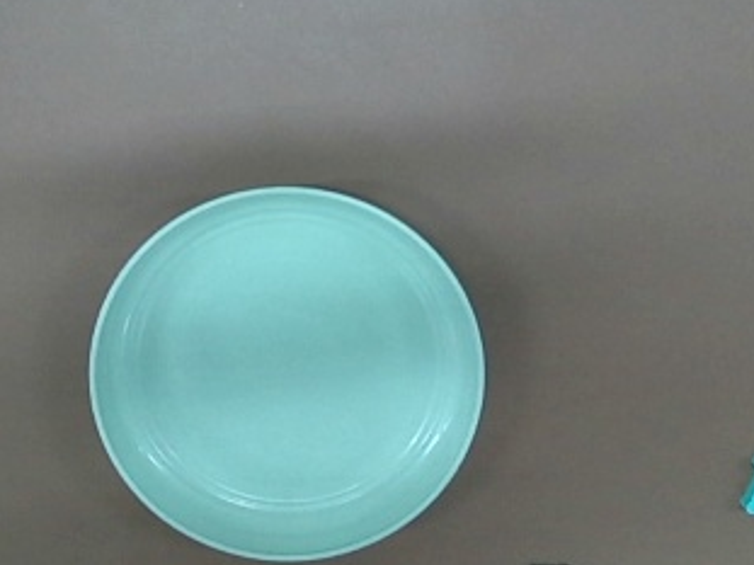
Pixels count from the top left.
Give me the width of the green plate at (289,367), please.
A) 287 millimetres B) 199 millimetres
B
